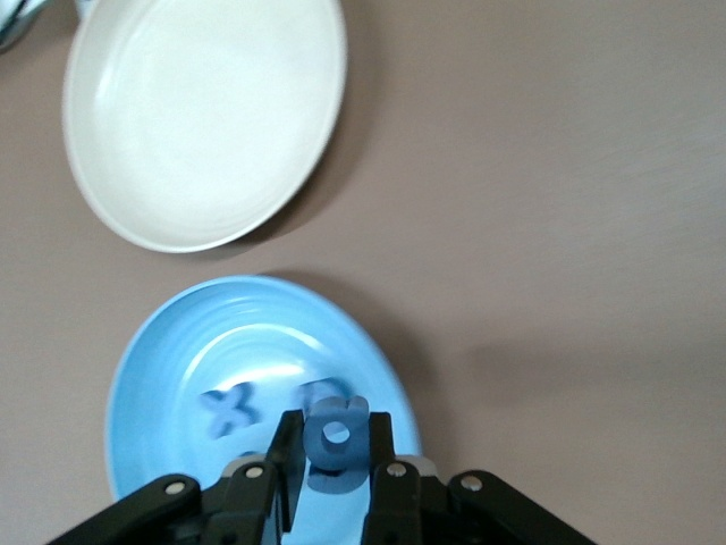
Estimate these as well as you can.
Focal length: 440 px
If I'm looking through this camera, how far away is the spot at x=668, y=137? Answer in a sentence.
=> The camera sees the spot at x=668, y=137 at a depth of 7.7 in.
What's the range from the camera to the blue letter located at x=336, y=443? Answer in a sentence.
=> The depth of the blue letter located at x=336, y=443 is 5.6 in.
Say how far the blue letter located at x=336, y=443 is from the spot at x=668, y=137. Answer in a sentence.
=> The Euclidean distance from the blue letter located at x=336, y=443 to the spot at x=668, y=137 measures 7.7 in.
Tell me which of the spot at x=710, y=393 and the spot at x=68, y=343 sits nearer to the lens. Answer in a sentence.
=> When the spot at x=710, y=393 and the spot at x=68, y=343 are compared by distance to the camera, the closer is the spot at x=710, y=393.
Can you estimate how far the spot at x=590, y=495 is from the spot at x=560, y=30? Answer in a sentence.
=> Taking depth into account, the spot at x=560, y=30 and the spot at x=590, y=495 are 8.8 in apart.
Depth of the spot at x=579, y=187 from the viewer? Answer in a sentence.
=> From where the picture was taken, the spot at x=579, y=187 is about 8.2 in away.
